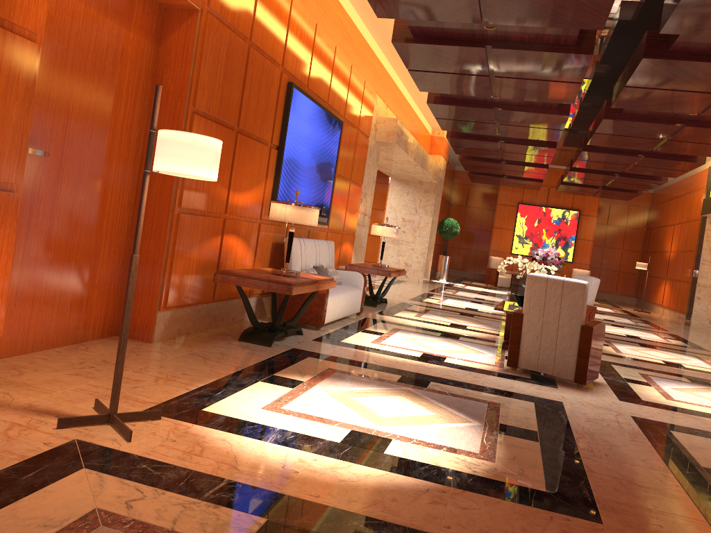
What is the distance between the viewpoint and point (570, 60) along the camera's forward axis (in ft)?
21.9

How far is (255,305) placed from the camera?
673 cm

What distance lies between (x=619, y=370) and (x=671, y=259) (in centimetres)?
1239

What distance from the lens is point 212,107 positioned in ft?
16.8

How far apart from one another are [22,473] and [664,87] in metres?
7.32

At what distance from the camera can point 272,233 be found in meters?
6.77

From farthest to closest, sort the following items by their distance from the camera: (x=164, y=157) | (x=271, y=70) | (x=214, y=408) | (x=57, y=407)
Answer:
1. (x=271, y=70)
2. (x=214, y=408)
3. (x=57, y=407)
4. (x=164, y=157)

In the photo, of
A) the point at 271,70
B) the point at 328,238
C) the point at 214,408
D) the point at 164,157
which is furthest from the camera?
the point at 328,238

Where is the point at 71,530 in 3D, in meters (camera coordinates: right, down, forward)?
(-0.92, 0.94, 2.00)

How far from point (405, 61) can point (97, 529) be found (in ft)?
21.6

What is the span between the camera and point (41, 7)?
3248 mm

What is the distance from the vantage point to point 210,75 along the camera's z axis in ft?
16.4

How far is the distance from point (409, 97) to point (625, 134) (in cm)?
473

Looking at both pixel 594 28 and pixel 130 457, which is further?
pixel 594 28

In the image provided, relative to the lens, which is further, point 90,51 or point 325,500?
point 90,51

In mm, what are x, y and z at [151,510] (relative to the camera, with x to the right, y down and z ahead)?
(-732, 965, 2210)

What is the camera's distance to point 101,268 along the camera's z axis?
4613 millimetres

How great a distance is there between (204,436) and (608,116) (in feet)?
26.4

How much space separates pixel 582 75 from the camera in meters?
7.14

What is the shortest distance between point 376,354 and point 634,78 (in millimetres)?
4348

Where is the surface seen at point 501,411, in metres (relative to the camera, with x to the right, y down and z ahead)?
(1.03, 1.19, 4.32)

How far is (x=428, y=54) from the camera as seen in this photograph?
7.20 metres

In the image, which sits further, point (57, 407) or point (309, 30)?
point (309, 30)
